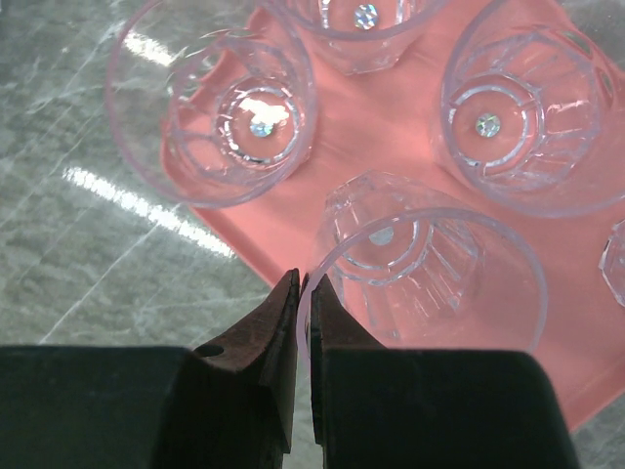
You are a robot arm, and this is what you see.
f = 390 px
The camera is separated from pixel (x=27, y=226) by 263 millimeters.
Along the camera's viewing axis, pixel (x=437, y=90) is 219 millimeters out.
Ranking pixel (x=285, y=114) and pixel (x=276, y=331) by depth, the farther comes out as pixel (x=285, y=114).
